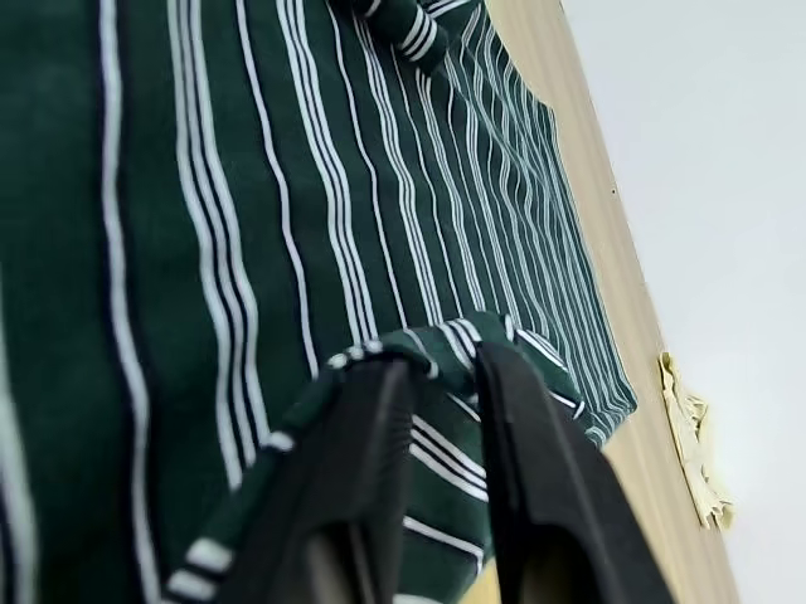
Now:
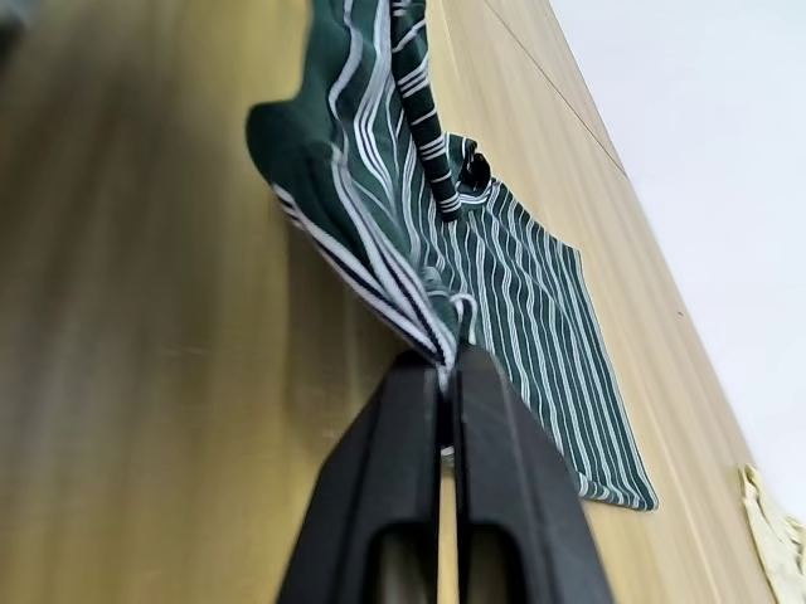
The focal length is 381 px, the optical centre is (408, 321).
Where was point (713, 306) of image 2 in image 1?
[650, 181]
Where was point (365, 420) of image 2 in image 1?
on the gripper
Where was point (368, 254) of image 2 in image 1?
moved
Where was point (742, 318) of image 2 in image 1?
[678, 196]
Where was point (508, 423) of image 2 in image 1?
on the gripper
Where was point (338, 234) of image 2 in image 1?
moved
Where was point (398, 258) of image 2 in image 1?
moved
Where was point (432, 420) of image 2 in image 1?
on the gripper
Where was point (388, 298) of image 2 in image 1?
moved
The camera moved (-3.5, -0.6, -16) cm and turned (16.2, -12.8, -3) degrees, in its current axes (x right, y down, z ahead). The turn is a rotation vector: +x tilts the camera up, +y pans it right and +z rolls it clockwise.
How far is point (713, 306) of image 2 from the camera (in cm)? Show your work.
Same point in image 1: (650, 181)
Lens distortion: small
Without the rotation = (650, 181) rotated by (-16.2, 12.8, 3) degrees = (775, 296)
Shift in x = 775 − 713 = 62 px
Pixels from centre = 775 − 408 = 367 px
Depth = (focal length × move right − pixels from centre × move ahead) ÷ shift = (381 × (-3.5) − 367 × (-16)) ÷ 62 = (-1333.5 − (-5872)) ÷ 62 = 4538.5 ÷ 62 = 73.2 cm
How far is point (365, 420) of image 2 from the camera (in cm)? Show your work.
Same point in image 1: it moves with the camera, so can't triangulate
Estimated depth ≈ 6.8 cm
